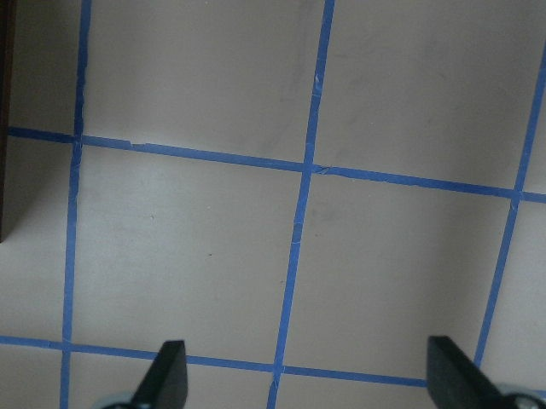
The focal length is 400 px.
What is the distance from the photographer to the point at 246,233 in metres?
0.457

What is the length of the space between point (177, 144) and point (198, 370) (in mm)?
273

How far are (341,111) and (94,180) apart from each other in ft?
0.934

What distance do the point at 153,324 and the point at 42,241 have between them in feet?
0.518

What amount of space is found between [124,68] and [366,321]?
0.398 metres

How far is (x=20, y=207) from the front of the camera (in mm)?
443

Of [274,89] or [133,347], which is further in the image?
[133,347]

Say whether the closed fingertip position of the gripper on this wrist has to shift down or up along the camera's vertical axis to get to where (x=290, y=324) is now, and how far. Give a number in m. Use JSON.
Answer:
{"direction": "down", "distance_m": 0.087}

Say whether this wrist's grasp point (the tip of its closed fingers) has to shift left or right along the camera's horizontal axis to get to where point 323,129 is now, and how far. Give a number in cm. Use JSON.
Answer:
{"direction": "right", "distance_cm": 4.2}

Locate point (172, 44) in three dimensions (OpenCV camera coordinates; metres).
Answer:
(-0.108, -0.169, 0.420)

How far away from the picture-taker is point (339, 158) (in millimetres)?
446

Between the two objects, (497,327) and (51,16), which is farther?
(497,327)

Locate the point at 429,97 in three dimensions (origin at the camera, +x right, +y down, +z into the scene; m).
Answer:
(0.171, -0.118, 0.438)

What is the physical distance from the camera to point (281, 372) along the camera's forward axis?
1.601ft

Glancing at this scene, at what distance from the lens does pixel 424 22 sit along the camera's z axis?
1.392 feet

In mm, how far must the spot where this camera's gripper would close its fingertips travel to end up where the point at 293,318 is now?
326

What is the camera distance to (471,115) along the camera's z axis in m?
0.442

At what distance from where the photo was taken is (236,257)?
46.2 cm

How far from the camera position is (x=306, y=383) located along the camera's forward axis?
1.613ft

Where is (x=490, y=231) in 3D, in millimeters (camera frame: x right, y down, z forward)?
(253, 32, 466)

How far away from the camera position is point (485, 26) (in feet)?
1.400

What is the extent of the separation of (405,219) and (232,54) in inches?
10.55

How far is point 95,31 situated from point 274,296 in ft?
1.148

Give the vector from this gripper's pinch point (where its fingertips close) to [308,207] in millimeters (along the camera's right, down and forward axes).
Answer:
(27, -54, 294)

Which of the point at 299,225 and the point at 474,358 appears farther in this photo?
the point at 474,358
